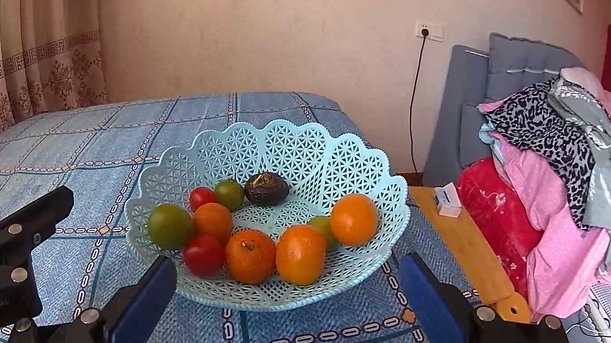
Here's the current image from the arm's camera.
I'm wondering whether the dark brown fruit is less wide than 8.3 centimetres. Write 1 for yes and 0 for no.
1
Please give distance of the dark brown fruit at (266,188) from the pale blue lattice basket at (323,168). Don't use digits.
Seven centimetres
